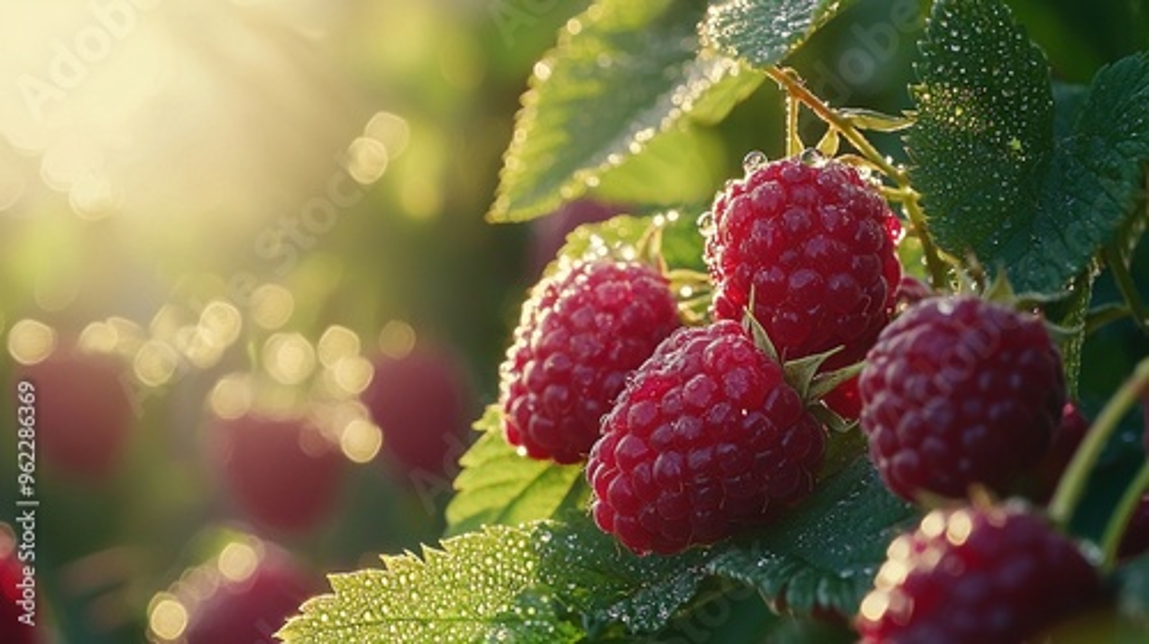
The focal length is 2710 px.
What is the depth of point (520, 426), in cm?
26.4
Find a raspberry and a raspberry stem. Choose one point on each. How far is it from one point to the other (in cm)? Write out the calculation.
Raspberry: pixel (702, 445), depth ≈ 23.7 cm
Raspberry stem: pixel (867, 152), depth ≈ 25.4 cm
Offset in the image plane ≈ 3.1 cm
Depth offset = 25.4 − 23.7 = 1.7 cm
Distance = √(offset in the image plane² + depth offset²) = √(3.1² + 1.7²) = 3.5 cm
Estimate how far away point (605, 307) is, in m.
0.260
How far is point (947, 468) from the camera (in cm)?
20.6
